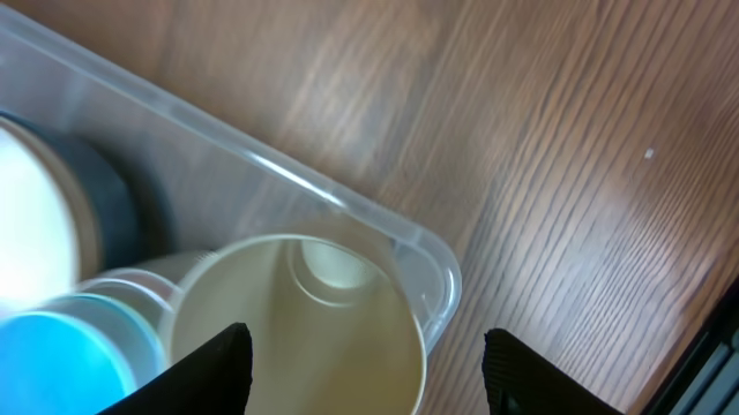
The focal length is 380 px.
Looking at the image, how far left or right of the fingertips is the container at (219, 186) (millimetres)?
121 mm to the left
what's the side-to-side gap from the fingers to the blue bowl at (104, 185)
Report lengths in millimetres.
174 mm to the left
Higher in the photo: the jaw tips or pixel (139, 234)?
pixel (139, 234)
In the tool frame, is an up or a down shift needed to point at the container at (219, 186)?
down
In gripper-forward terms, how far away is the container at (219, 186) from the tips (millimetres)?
205 mm
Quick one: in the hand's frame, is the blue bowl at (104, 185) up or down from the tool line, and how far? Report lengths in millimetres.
21 mm down
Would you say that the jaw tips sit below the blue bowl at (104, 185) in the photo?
yes
